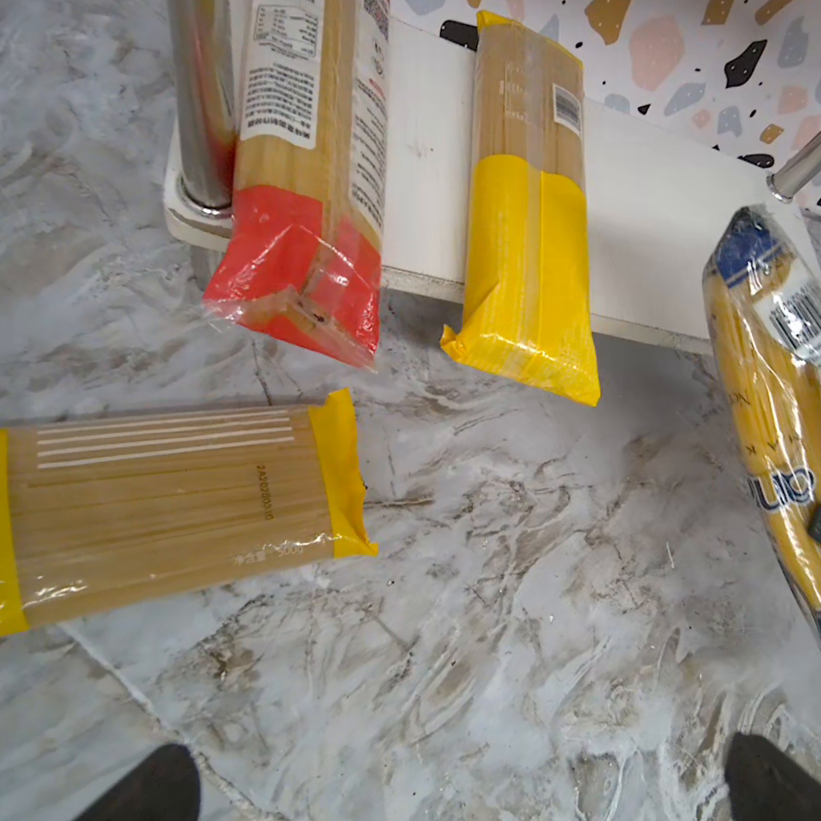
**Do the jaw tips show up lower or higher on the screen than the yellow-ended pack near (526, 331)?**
Lower.

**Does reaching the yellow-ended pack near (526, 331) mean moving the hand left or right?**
Right.

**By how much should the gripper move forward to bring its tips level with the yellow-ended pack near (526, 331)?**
21.7 cm.

